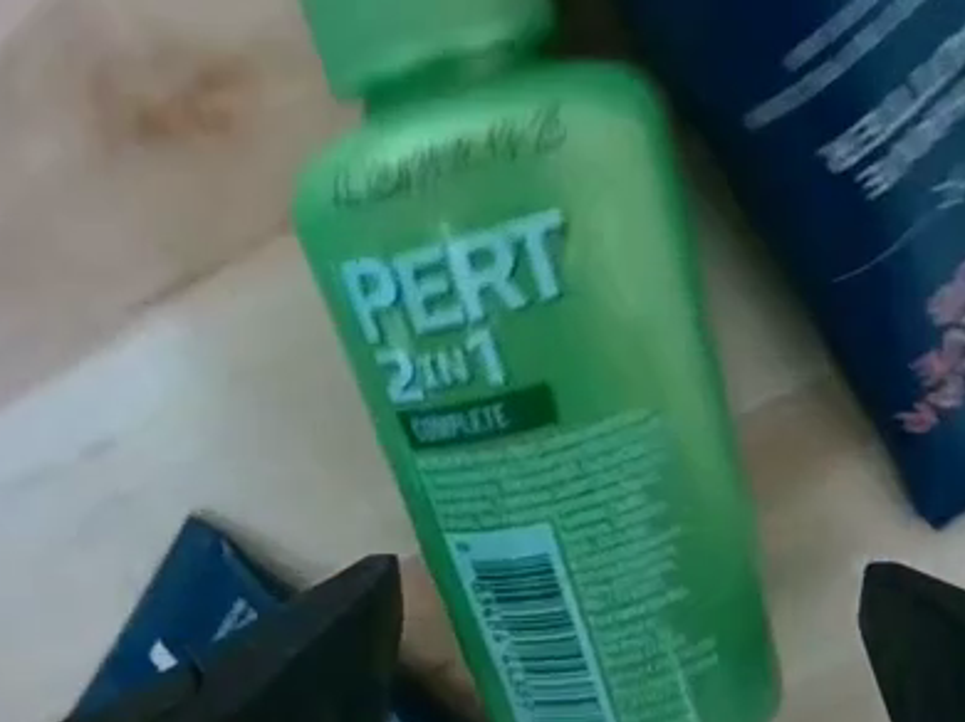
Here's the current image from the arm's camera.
1. If this photo were mirrored by mistake, on which side of the dark-blue packet seen at (951, 223) would the loose green bottle seen at (543, 424) appear, right or left?
right
2. Filling the blank in 'the dark-blue packet seen at (951, 223) is to the ___ of the loose green bottle seen at (543, 424)', which word makes it false, right or left?
left
